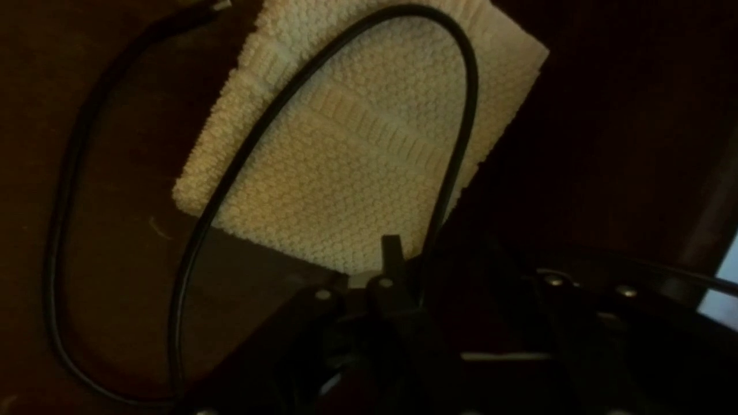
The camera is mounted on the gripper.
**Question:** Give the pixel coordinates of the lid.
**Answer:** No lid in view.

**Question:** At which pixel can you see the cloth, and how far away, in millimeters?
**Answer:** (346, 173), 186 millimeters

